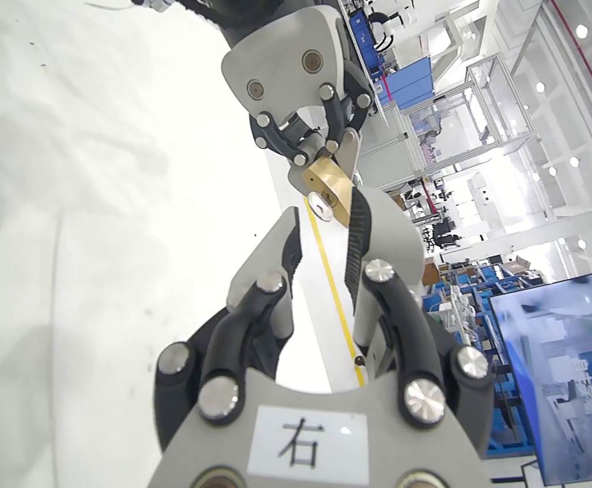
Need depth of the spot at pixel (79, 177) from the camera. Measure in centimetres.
Maybe 25.3 centimetres.
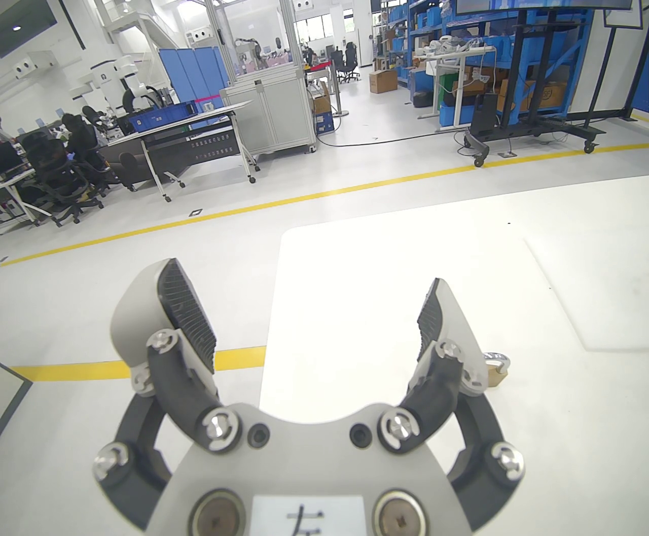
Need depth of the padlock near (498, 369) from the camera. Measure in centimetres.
Maybe 22.3 centimetres.
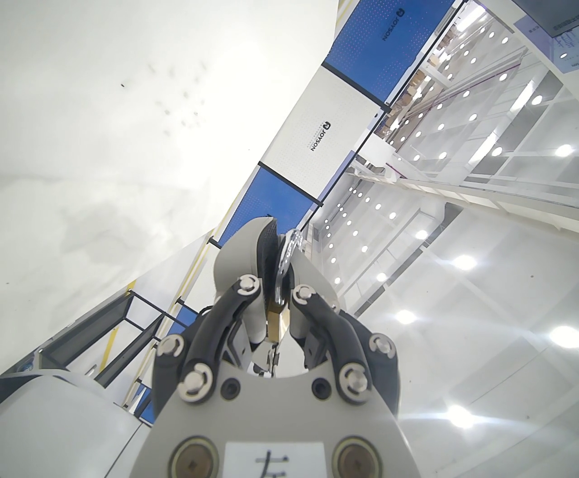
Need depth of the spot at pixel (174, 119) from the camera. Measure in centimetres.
Maybe 20.5 centimetres.
